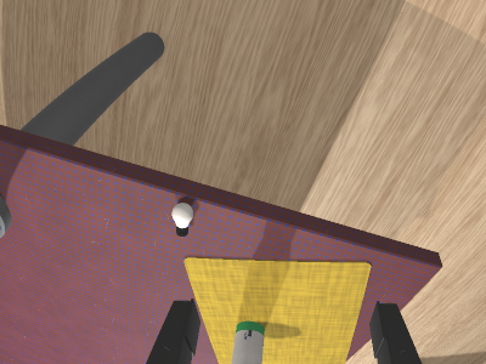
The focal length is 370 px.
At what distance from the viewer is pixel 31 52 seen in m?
1.042

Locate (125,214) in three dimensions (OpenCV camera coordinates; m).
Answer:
(-0.136, 0.035, 0.410)

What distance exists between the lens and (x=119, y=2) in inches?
36.44

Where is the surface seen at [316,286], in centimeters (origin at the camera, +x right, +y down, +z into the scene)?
(9.1, 13.1, 44.1)

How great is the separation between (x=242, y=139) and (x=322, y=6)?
47.2 centimetres

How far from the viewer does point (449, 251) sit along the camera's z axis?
1.318 metres

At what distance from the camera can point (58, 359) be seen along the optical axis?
753 millimetres

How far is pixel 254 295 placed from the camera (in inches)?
18.44

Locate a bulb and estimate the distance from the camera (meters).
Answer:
(182, 217), 0.371 meters

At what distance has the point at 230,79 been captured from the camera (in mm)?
1033

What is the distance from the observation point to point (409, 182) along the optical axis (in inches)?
45.33

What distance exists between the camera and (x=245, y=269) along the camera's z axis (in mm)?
438

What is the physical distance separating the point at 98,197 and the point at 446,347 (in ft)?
7.137
